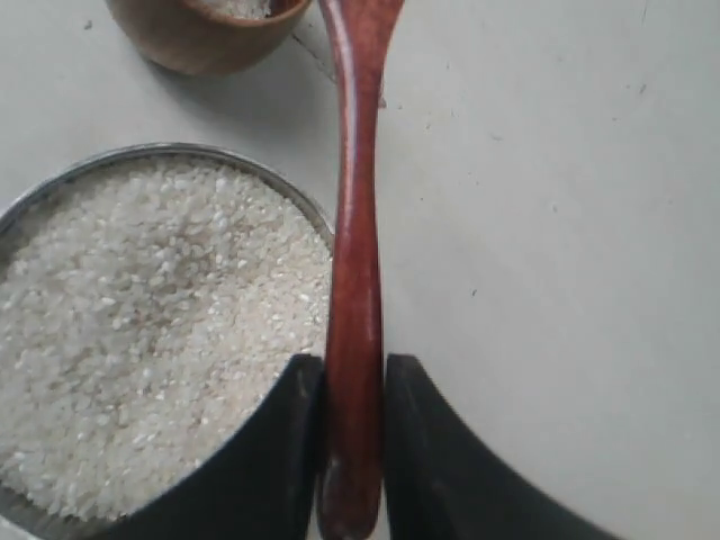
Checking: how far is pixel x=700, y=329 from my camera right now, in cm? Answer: It's about 44.5 cm away.
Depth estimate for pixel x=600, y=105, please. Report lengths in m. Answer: Somewhere near 0.374 m.
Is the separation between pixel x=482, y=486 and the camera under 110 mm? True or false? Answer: true
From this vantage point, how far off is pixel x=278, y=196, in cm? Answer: About 21.0 cm.
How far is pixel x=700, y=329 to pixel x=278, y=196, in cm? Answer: 39.2 cm
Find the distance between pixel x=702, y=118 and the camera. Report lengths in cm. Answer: It's roughly 42.9 cm from the lens.
